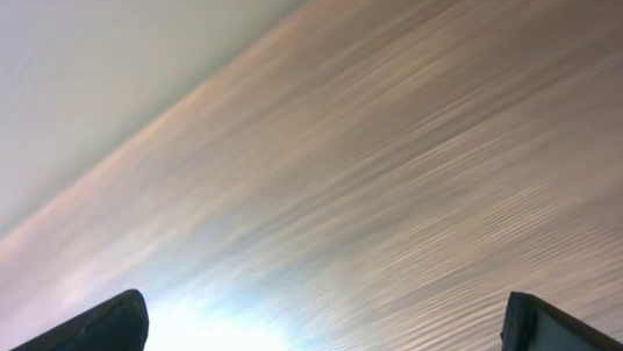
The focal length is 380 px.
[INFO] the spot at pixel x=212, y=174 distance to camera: 39.8 cm.
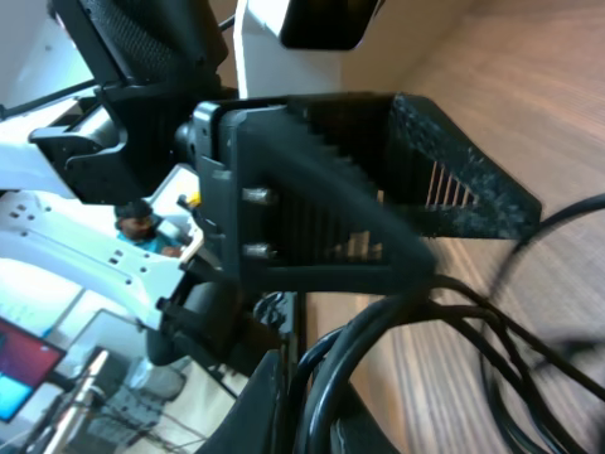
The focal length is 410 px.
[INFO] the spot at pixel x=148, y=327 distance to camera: 39.4 cm.
